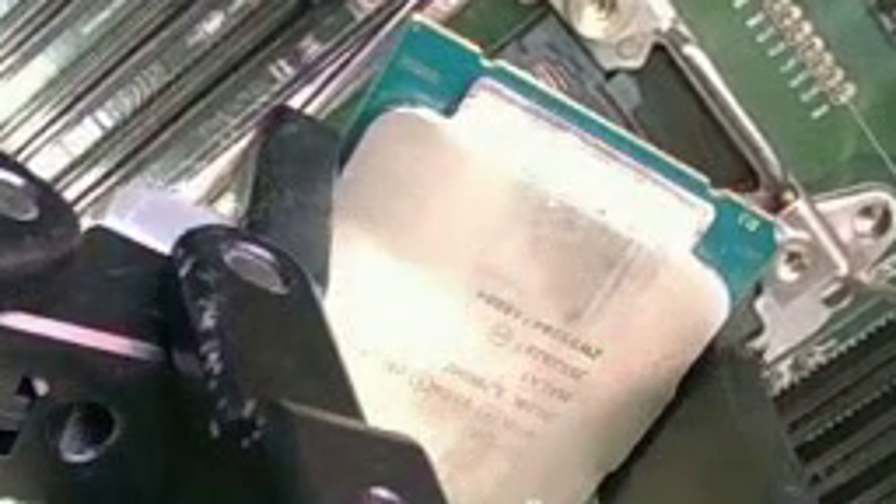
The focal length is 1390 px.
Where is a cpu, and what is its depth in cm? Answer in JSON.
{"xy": [498, 285], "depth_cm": 14.0}
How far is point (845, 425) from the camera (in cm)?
21.5
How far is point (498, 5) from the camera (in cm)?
18.5
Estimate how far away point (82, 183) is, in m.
0.195
